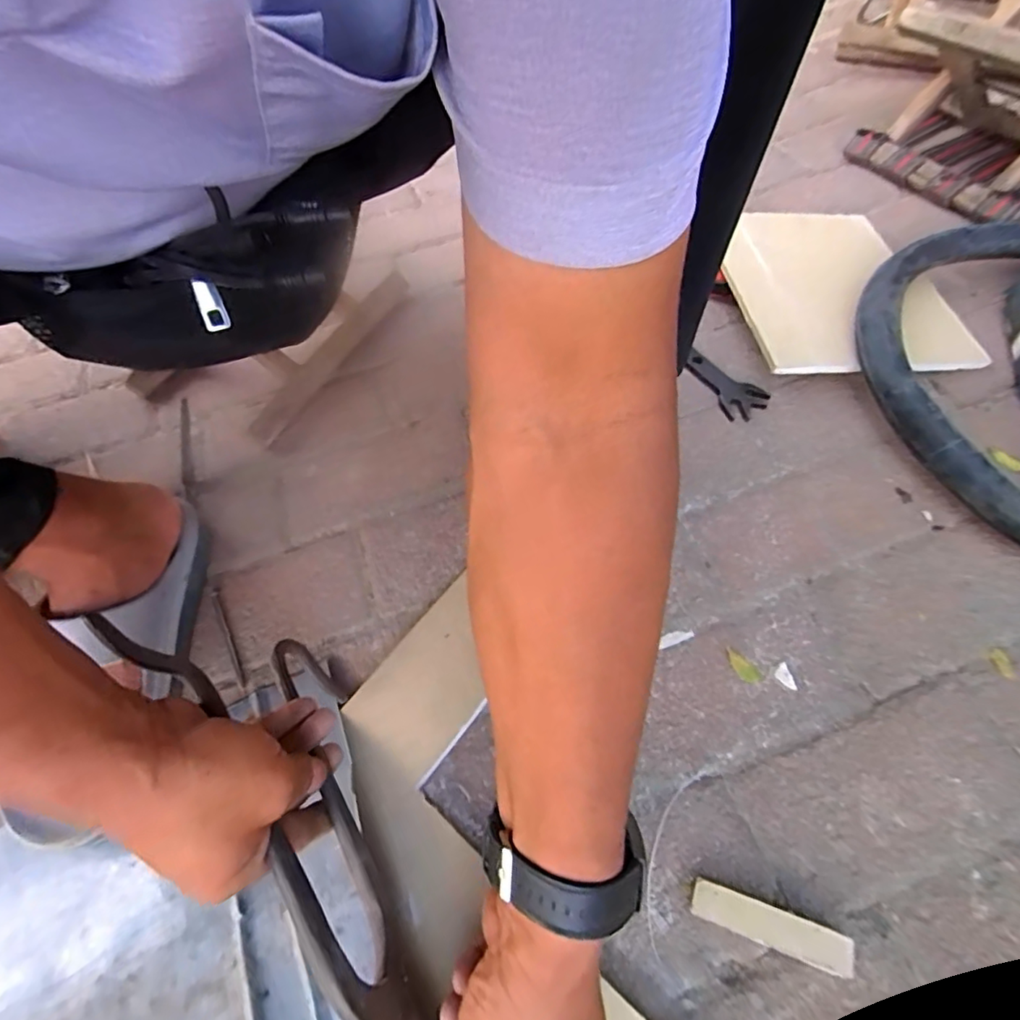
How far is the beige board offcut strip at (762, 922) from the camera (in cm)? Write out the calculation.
Edges: (692, 894), (854, 961)
Physical size ≈ 10.7 cm
Size in pixels = √((854 - 692)² + (961 - 894)²) = 175 px
Focal length ≈ 540 px
Distance = focal length × physical size / size in pixels = 540 × 10.7 / 175 = 33.0 cm
